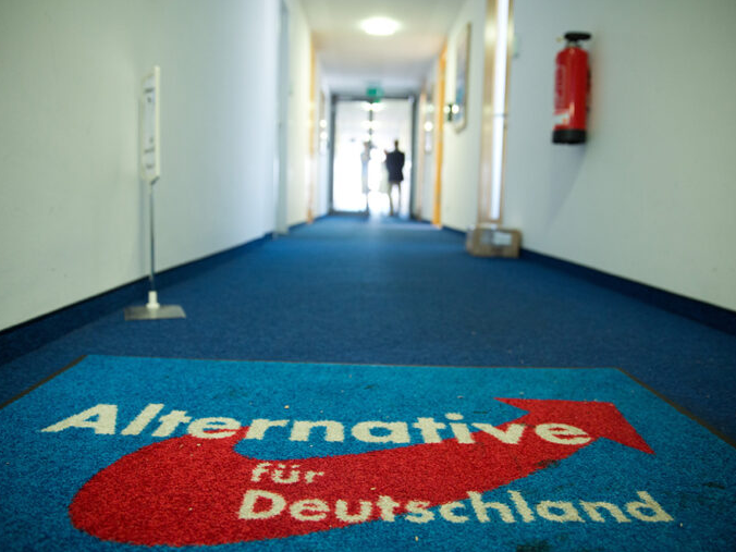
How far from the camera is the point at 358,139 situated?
90.9 ft

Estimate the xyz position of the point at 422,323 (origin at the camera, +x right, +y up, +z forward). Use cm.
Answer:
(21, -19, 239)

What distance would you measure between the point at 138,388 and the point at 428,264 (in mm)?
3216

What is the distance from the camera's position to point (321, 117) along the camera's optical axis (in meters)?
12.7

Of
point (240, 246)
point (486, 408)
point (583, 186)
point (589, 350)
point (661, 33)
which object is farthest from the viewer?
point (240, 246)

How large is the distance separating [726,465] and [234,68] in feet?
14.2

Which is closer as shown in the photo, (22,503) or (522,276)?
(22,503)

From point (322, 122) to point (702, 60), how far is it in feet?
35.9

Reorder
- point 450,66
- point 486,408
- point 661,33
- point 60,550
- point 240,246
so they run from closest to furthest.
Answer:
point 60,550
point 486,408
point 661,33
point 240,246
point 450,66

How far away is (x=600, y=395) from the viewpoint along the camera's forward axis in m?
1.57

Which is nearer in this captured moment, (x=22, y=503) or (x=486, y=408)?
(x=22, y=503)

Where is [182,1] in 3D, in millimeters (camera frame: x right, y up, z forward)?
(-997, 1473, 3298)

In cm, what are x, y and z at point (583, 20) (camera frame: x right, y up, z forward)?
(136, 162, 388)

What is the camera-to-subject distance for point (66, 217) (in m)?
2.06

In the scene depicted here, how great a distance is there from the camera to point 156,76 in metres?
2.28

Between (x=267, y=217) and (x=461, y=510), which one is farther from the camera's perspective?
(x=267, y=217)

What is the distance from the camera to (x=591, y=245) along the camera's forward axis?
146 inches

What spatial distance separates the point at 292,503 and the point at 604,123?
320cm

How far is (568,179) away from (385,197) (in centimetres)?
2812

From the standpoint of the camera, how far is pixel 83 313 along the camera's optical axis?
7.18ft

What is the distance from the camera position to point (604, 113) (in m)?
3.54

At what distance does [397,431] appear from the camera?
1.28m

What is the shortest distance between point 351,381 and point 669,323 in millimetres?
1565
